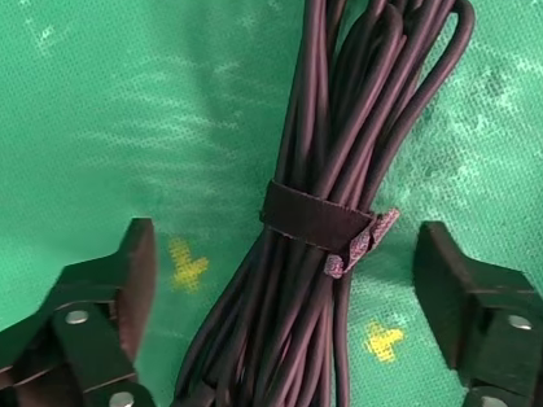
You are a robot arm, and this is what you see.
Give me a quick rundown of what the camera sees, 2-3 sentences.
A bundle of dark cable, tied around the middle with a dark strap, lies on a green textured surface. The surface has pale scuffs and two small yellow marks. Black gripper fingers reach in from the lower left and right, on either side of the bundle.
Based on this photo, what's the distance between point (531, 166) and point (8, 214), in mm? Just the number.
152
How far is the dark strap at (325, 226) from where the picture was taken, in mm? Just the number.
143
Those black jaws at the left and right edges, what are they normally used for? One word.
Gripping
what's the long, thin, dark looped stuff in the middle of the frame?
It's a bundled-up cable or cord.
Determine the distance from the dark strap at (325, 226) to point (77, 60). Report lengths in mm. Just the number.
84
